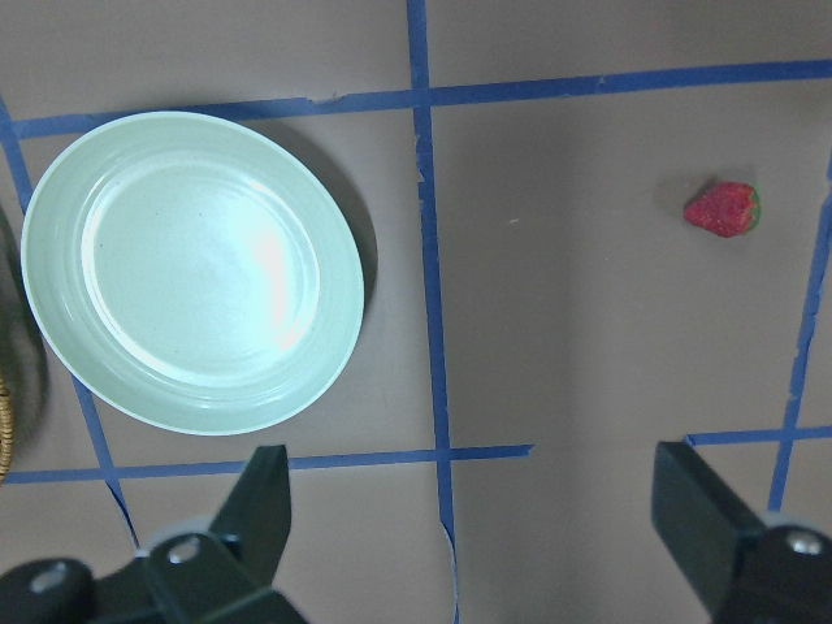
Does the plate fit in 40 centimeters of space side to side? (Y/N) Y
